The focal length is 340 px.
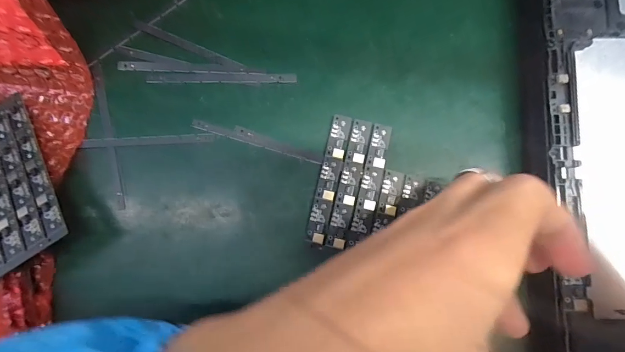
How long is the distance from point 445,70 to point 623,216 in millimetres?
120

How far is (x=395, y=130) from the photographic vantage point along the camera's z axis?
201mm

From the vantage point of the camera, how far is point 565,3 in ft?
0.583

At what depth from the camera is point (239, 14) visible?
8.66 inches

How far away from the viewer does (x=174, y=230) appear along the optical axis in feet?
0.674

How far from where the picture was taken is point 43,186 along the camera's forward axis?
190 mm

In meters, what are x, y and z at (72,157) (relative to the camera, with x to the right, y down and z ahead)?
(-0.146, -0.011, 0.204)

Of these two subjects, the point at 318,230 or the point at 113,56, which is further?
the point at 113,56

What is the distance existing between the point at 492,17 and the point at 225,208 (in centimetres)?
20.1

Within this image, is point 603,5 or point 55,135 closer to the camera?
point 603,5

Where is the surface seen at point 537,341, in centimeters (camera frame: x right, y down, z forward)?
(11.9, 8.8, 17.9)

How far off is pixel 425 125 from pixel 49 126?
0.232 metres

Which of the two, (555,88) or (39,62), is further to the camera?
(39,62)

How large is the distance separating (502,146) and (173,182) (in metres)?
0.195

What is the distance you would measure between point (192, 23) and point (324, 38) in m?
0.087

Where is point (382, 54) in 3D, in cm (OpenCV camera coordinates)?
(4.3, -7.6, 20.9)

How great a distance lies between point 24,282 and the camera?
7.38 inches

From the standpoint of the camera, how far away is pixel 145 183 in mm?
207

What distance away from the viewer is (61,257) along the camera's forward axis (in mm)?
203

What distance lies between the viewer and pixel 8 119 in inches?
8.19

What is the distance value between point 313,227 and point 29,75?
199 mm
